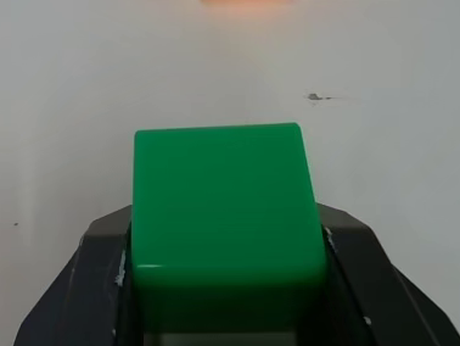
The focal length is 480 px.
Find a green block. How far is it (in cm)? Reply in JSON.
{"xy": [230, 258], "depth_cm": 6.9}
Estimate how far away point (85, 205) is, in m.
0.112
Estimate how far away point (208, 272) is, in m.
0.068
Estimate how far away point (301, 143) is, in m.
0.080
